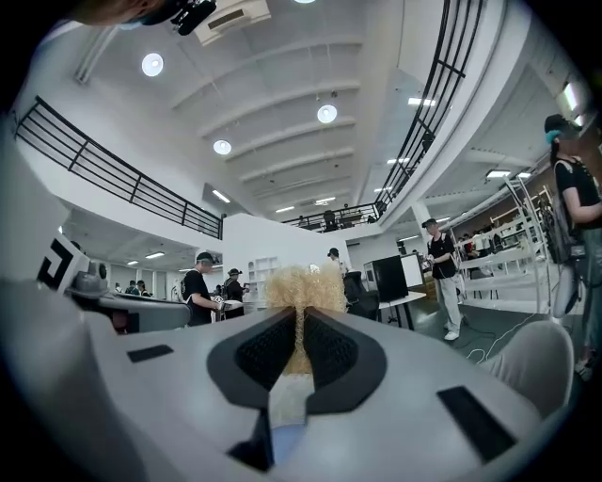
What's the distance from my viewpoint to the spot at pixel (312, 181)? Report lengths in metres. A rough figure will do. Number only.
6.1

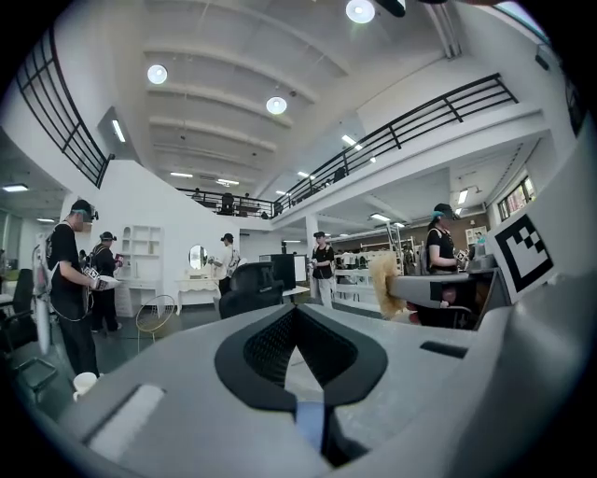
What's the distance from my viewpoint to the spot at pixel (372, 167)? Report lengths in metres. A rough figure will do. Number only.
2.3

